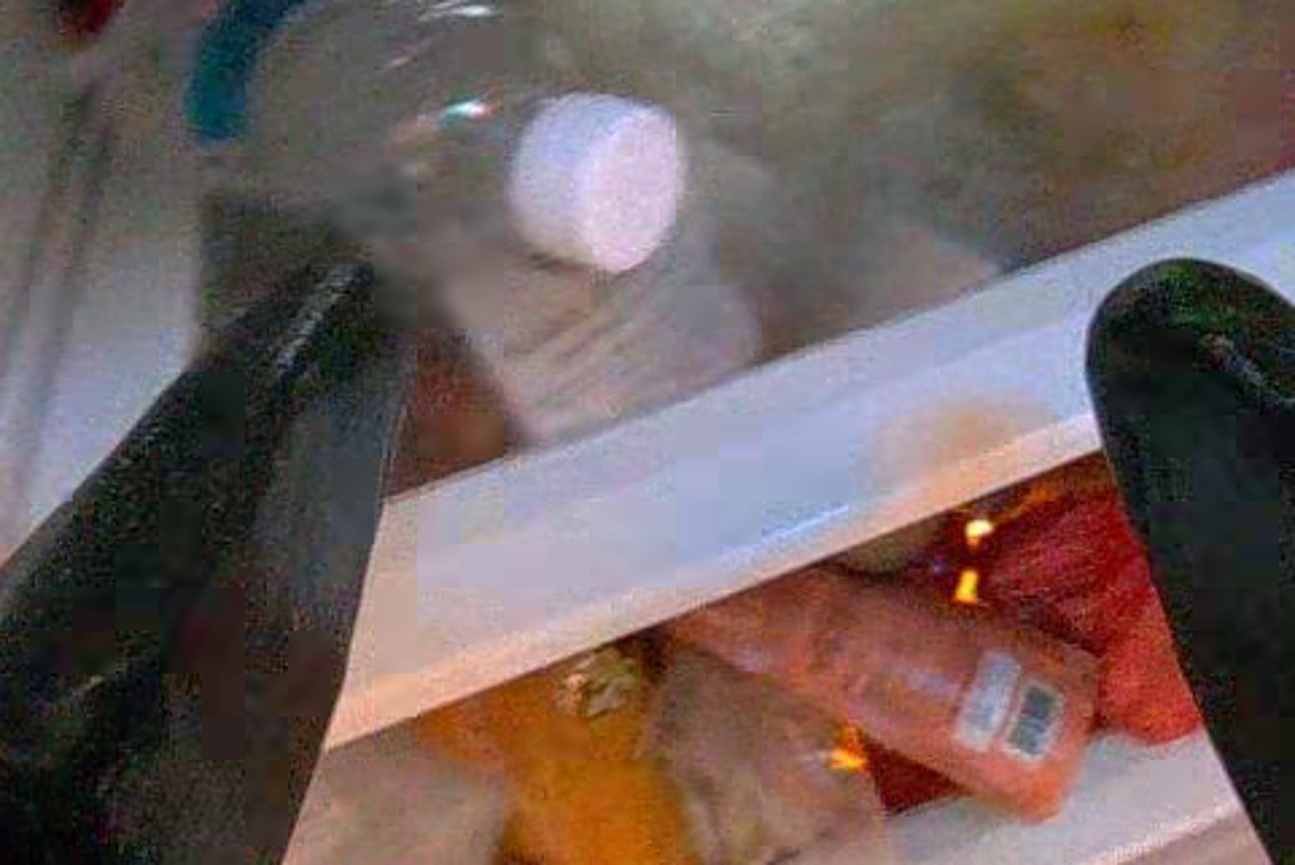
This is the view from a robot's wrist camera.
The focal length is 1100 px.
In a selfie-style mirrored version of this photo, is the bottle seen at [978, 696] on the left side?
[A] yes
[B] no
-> [A]
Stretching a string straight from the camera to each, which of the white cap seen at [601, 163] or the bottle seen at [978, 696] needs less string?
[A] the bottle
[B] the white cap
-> [B]
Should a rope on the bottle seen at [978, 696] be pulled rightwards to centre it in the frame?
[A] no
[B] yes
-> [A]
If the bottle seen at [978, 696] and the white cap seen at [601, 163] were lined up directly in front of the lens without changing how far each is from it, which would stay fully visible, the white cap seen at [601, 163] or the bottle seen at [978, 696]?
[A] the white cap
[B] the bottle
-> [A]
